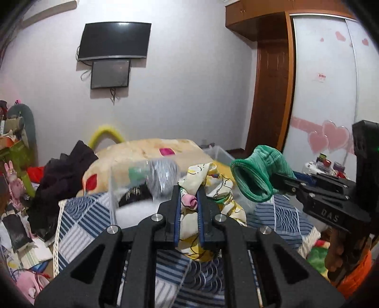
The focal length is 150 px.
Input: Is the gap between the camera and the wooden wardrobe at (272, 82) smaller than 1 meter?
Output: Nope.
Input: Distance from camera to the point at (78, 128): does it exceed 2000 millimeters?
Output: Nope.
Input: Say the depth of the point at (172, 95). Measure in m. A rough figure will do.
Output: Roughly 1.59 meters from the viewpoint.
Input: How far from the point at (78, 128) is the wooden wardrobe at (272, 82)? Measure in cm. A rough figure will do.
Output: Roughly 258 centimeters in a straight line.
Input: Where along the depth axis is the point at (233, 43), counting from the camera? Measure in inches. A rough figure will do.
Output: Roughly 65 inches.
